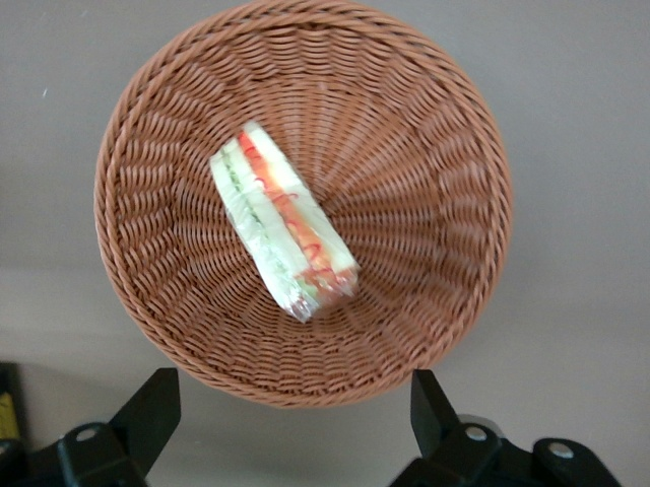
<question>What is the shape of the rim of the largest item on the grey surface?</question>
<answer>The rim is round.</answer>
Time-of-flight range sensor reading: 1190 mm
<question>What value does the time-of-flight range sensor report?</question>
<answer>1190 mm.</answer>
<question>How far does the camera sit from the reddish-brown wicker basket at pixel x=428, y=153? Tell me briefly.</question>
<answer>Around 30.2 centimeters.</answer>
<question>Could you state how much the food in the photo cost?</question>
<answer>The price of the food cannot be determined from the photo.</answer>
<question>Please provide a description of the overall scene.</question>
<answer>A wrapped sandwich with pale bread and a red and green filling lies inside a round, brown woven basket on a plain grey surface. Two black gripper fingers are visible along the bottom edge of the view, and a dark object with a yellow patch appears at the lower left.</answer>
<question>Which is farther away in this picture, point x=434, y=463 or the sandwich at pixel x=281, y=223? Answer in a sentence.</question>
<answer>It's the sandwich at pixel x=281, y=223.</answer>
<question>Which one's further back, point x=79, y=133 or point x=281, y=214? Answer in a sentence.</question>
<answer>Point x=79, y=133 is further away.</answer>
